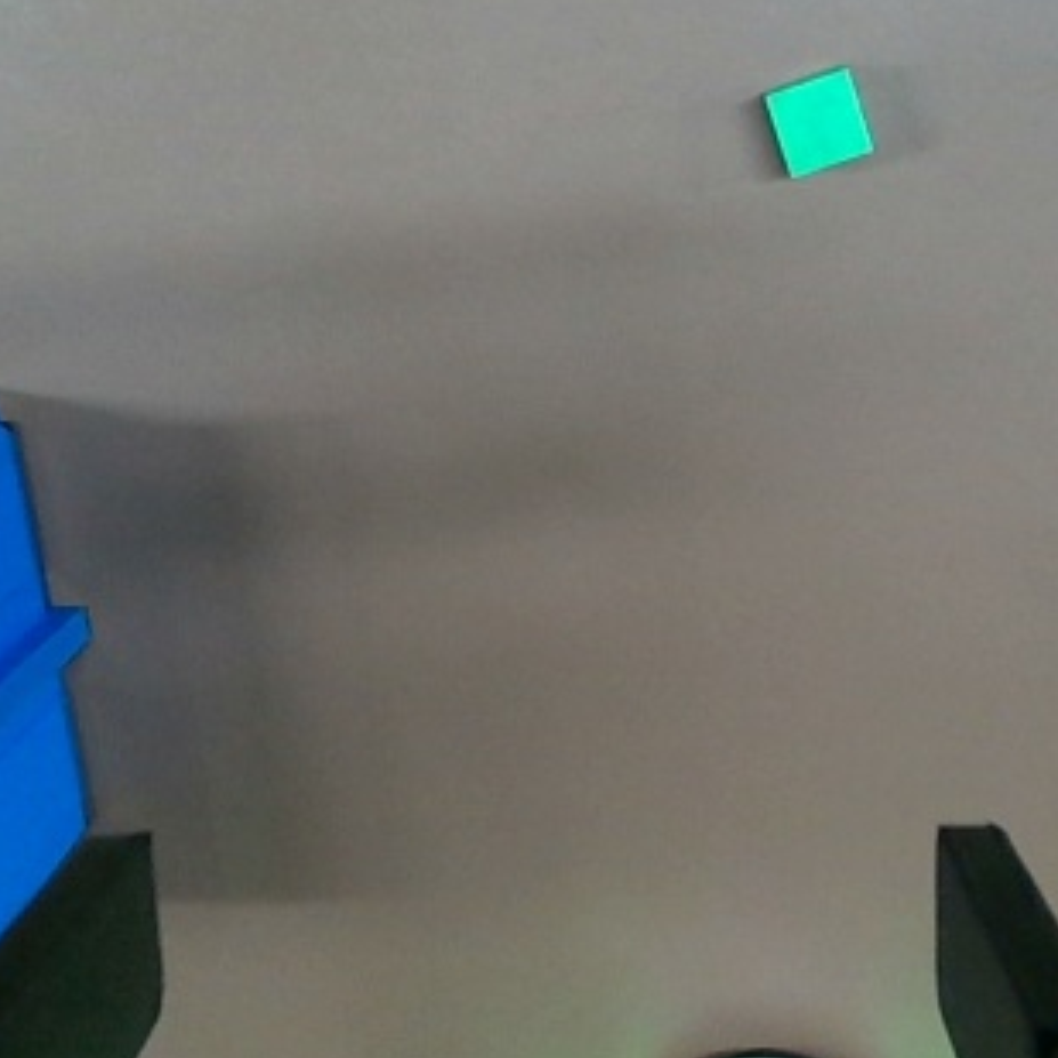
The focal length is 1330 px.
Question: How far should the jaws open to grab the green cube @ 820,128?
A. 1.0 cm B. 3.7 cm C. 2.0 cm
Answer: B

